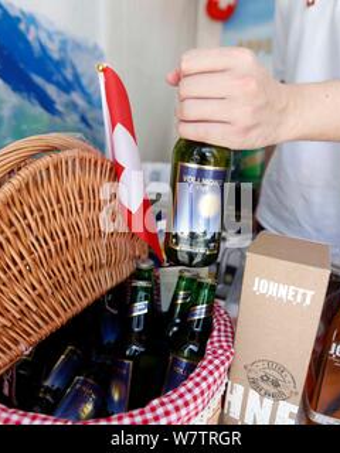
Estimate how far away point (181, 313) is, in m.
0.527
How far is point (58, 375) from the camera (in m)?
0.451
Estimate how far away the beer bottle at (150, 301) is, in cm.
55.6
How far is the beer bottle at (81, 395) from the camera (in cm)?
41.7
